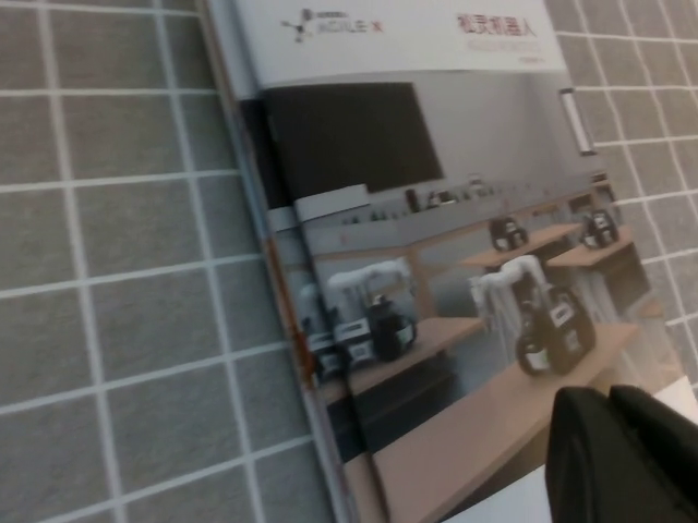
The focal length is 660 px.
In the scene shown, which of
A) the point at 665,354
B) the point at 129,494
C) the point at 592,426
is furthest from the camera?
the point at 665,354

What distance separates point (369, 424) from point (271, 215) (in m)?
0.11

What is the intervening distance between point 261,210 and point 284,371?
0.08m

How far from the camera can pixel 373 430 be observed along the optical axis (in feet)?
1.03

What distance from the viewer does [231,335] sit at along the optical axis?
1.061ft

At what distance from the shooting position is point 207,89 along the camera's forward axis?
0.36 m

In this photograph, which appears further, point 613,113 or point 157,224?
point 613,113

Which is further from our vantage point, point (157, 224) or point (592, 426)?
point (157, 224)

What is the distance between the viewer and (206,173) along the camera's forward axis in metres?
0.35

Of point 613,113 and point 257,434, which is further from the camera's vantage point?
point 613,113

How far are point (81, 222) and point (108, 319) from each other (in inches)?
1.91

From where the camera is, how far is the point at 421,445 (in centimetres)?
32.4

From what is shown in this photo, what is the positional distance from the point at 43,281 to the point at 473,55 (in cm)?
30.1

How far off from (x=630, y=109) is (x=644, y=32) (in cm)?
9.1

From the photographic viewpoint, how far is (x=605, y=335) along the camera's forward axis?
0.40 meters

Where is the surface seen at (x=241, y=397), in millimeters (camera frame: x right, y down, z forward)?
(-50, 61, 315)

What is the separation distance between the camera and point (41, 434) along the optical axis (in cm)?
27.5

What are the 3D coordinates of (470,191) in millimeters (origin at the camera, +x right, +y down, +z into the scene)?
(75, -47, 394)

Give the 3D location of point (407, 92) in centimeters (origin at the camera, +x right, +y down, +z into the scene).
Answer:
(3.7, -10.8, 39.9)

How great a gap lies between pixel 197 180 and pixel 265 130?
0.04m

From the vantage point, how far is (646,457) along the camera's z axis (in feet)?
0.28

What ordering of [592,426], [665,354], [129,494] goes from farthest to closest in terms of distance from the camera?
[665,354]
[129,494]
[592,426]

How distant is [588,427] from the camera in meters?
0.09
